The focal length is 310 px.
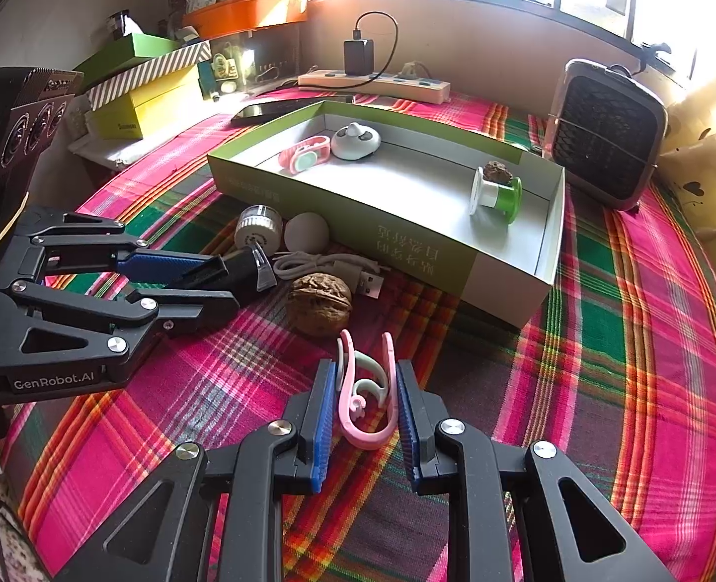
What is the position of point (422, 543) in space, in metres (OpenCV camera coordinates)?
(0.023, 0.093, 0.083)

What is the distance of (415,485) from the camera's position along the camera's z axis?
6.5 centimetres

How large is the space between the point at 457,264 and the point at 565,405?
8.7cm

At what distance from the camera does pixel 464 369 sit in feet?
0.42

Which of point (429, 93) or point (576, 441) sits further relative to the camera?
point (429, 93)

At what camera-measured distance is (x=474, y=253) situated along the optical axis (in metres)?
0.12

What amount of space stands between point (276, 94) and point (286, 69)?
0.571 ft

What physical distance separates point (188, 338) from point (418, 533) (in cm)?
13.9

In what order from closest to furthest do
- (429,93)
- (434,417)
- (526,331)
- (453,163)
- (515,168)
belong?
(434,417) → (526,331) → (515,168) → (453,163) → (429,93)

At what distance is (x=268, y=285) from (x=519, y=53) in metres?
0.56

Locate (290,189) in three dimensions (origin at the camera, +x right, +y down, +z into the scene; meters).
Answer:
(-0.039, -0.059, 0.168)

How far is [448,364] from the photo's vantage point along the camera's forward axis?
5.16 inches

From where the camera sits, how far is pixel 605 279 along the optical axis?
162 millimetres

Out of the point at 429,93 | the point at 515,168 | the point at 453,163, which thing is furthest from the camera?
the point at 429,93

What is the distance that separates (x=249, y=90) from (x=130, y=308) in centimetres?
58.1

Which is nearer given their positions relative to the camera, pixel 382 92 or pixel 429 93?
pixel 429 93

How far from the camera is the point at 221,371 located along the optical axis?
0.425 ft

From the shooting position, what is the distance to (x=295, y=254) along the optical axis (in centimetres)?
16.1

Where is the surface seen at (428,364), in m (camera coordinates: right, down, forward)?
(0.031, 0.033, 0.132)

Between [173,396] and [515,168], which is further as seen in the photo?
[515,168]

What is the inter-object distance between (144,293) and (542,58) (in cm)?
60.9

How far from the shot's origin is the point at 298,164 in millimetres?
226

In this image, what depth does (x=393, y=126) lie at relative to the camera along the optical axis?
25.1 centimetres
